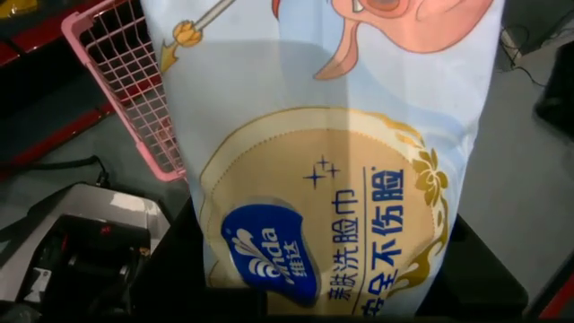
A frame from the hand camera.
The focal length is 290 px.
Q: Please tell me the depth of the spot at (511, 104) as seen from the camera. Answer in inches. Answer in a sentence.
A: The camera sees the spot at (511, 104) at a depth of 57.1 inches.
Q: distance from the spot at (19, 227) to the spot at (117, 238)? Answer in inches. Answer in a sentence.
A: The straight-line distance between the spot at (19, 227) and the spot at (117, 238) is 11.0 inches.
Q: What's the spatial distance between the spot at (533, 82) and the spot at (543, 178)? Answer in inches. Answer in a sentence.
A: The vector from the spot at (533, 82) to the spot at (543, 178) has a length of 19.3 inches.
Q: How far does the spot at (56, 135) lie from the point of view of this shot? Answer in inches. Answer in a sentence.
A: The range from the camera to the spot at (56, 135) is 39.8 inches.
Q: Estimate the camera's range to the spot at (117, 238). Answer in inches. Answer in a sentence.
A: Seen from the camera, the spot at (117, 238) lies at a depth of 36.4 inches.
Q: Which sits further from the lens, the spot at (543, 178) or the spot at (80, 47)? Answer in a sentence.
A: Between the spot at (80, 47) and the spot at (543, 178), the more distant from the lens is the spot at (543, 178).
